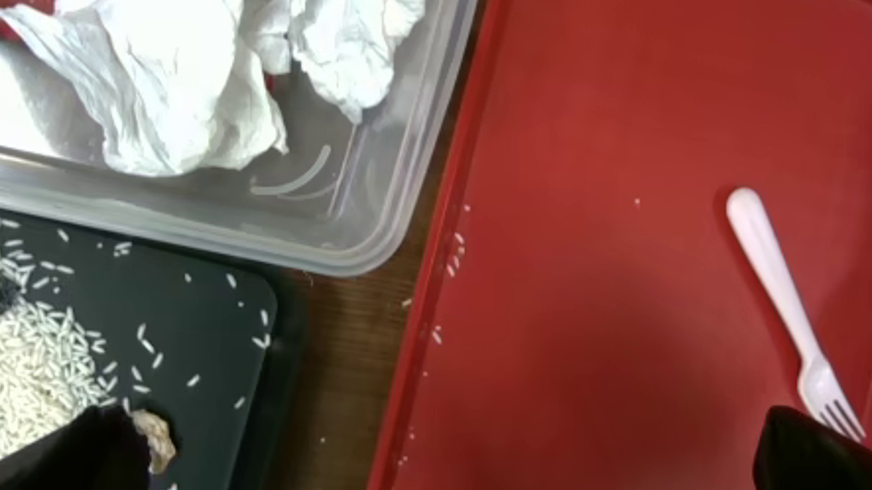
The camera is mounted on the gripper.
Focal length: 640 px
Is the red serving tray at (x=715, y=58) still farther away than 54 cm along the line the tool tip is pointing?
nope
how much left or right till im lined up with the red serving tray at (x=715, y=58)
Roughly 14.0 cm right for the red serving tray at (x=715, y=58).
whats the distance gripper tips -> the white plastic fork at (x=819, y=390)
Approximately 33.7 cm.
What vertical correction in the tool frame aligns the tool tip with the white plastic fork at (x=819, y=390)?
In the gripper frame, the vertical correction needed to align with the white plastic fork at (x=819, y=390) is 17.2 cm down.
